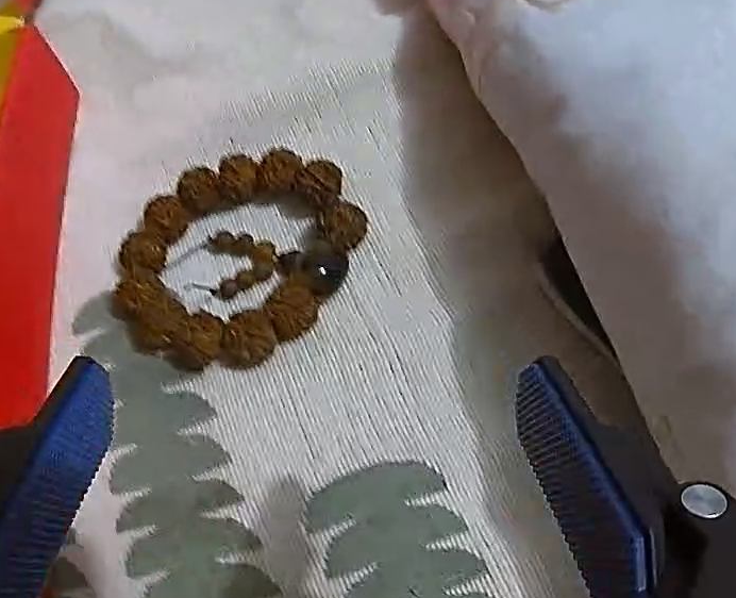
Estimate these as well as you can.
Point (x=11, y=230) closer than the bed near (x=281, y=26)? yes
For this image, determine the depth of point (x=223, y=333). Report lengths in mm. About 225 mm from the camera.
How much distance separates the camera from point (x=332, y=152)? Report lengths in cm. Maybe 26.6 cm.
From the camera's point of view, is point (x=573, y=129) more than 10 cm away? yes
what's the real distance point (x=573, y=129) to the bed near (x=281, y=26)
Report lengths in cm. Straight line: 17.0 cm.
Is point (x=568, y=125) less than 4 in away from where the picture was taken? no
